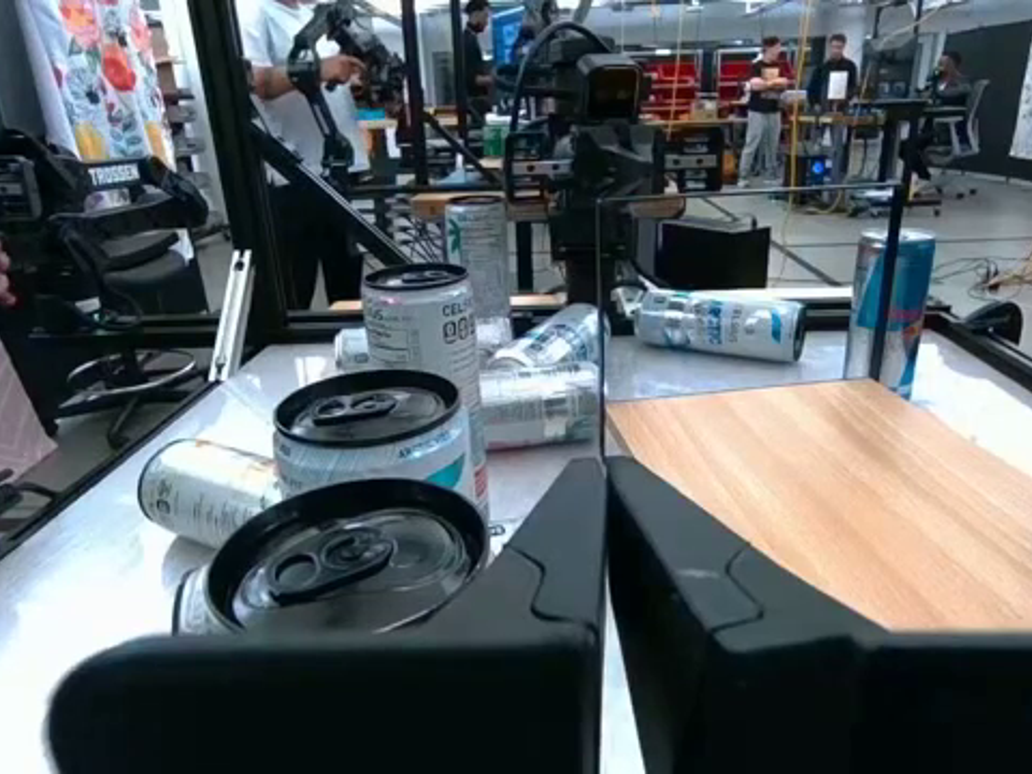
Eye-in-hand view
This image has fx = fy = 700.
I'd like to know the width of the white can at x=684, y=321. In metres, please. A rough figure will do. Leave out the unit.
0.05

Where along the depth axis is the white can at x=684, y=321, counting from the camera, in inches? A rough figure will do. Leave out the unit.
27

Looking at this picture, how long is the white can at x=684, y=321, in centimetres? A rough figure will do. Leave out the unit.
16

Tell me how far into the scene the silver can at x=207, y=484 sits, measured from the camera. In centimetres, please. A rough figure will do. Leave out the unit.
38

